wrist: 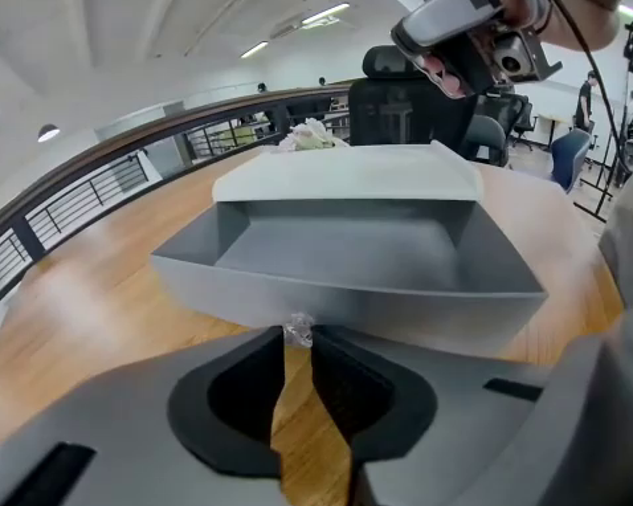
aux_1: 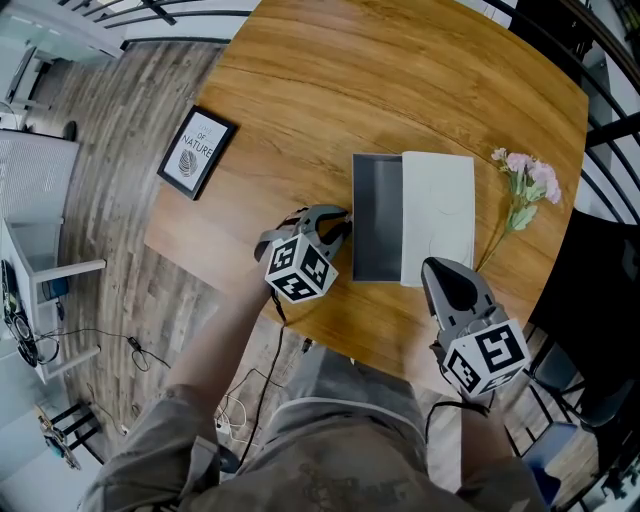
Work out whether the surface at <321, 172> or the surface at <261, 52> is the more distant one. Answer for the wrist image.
the surface at <261, 52>
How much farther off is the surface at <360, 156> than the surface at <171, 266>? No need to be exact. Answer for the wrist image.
71 millimetres
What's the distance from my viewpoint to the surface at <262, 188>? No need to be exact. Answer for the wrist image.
165 millimetres
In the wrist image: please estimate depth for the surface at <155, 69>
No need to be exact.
2988 millimetres
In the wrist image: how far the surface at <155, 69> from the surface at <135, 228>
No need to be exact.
6806 millimetres
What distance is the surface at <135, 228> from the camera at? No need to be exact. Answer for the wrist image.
318 millimetres
